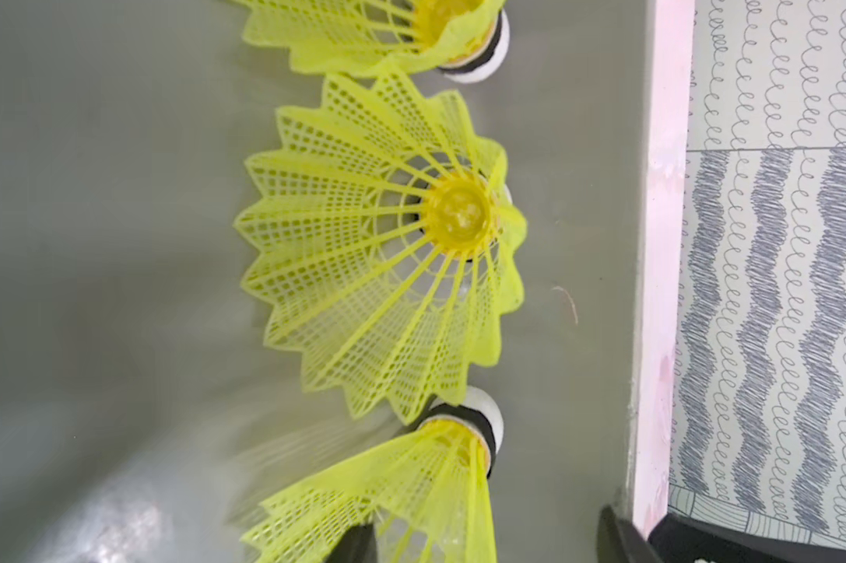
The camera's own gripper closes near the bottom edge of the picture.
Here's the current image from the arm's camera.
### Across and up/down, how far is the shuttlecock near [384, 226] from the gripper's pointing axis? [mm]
Go 26 mm to the left and 35 mm up.

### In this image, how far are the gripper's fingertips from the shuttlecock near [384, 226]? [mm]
73 mm from the fingertips.

